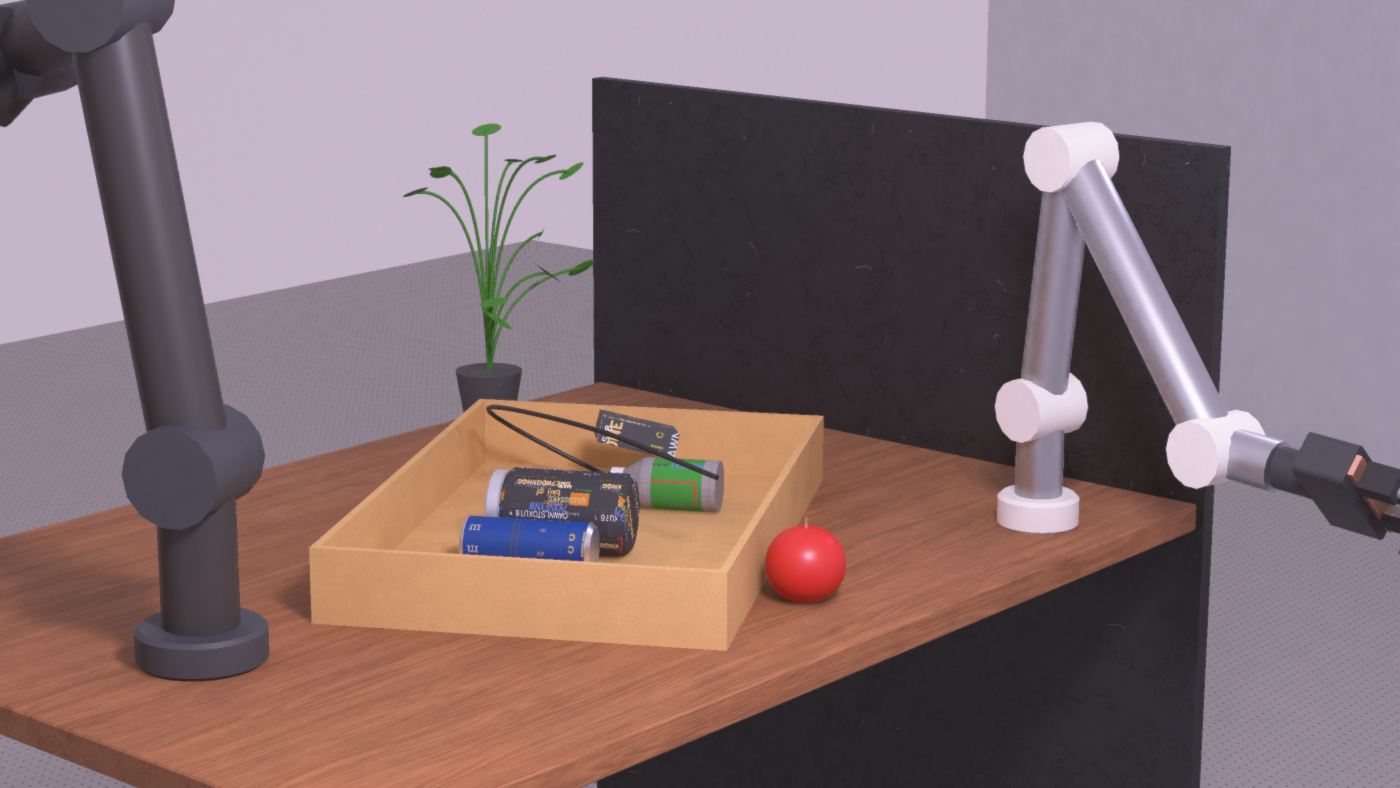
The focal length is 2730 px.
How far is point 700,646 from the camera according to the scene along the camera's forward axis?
99.01 inches

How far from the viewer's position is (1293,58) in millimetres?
6282

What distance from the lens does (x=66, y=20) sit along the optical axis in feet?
7.60

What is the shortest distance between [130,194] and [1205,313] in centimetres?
119.3

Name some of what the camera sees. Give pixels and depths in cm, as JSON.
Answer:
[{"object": "jar", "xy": [570, 501], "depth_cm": 275.1}, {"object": "box", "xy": [638, 432], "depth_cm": 295.2}]

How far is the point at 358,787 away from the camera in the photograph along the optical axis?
2184 mm

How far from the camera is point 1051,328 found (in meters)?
2.83

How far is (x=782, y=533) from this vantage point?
8.671 feet

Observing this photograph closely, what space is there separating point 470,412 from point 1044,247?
2.269 feet

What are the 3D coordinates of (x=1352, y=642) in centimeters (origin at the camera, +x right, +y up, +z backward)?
(122.6, -46.7, -512.1)

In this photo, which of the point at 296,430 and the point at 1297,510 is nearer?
the point at 1297,510

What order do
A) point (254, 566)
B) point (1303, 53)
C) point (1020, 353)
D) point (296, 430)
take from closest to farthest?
1. point (254, 566)
2. point (1020, 353)
3. point (1303, 53)
4. point (296, 430)

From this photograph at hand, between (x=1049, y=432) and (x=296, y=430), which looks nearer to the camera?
(x=1049, y=432)

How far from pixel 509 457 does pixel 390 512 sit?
1.204 ft

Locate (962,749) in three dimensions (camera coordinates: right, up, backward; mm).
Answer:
(314, -426, -3265)

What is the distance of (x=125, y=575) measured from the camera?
2.73 metres

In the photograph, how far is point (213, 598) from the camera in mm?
2435

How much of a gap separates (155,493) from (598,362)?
1.20 meters
